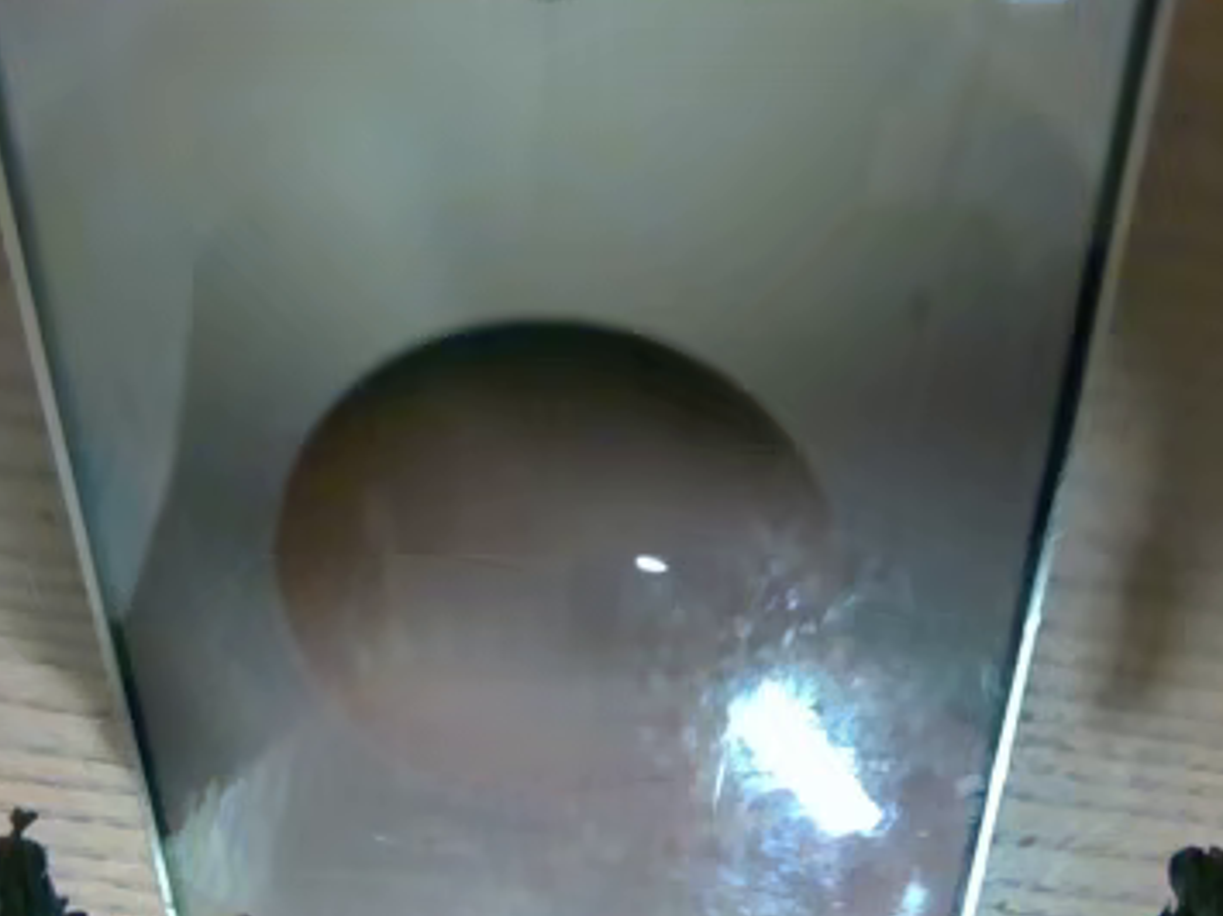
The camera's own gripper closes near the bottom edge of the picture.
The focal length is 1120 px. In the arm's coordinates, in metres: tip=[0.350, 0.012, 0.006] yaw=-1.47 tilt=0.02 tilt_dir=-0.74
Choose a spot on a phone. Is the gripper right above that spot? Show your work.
Phone: pixel (559, 215)
Spot straight below the gripper: (631, 837)
Offset right in the picture ≈ -0.005 m
Offset up in the picture ≈ 0.057 m
Picture right, in the arm's axes = (cos(yaw), sin(yaw)) = (cos(-1.47), sin(-1.47)) = (0.101, -0.995)
Picture up, in the arm's axes = (-sin(yaw), cos(yaw)) = (0.995, 0.101)
Move = offset right · picture right + offset up · picture up = -0.005 · (0.101, -0.995) + 0.057 · (0.995, 0.101) = (0.056, 0.011) m
New position = tip + move = (0.350, 0.012) + (0.056, 0.011) = (0.406, 0.023) m
Distance to move = √(0.056² + 0.011²) = 0.057 m
Lined up (within 0.02 m)? 0.057 ≥ 0.02, so no
